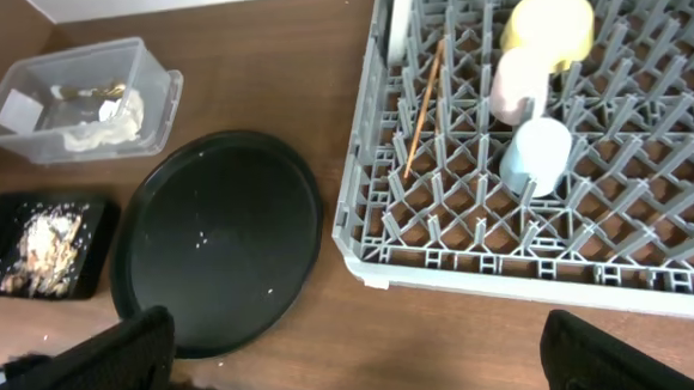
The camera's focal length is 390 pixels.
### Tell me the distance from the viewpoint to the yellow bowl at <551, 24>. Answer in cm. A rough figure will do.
49 centimeters

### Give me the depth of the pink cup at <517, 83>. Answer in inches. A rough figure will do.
18 inches

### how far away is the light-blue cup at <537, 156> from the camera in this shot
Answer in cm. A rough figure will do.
42 centimeters

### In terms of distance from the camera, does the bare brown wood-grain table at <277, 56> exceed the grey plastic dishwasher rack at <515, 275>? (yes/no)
Yes

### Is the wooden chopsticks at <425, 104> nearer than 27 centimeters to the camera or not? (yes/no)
No

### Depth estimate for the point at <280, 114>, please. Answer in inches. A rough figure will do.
27 inches

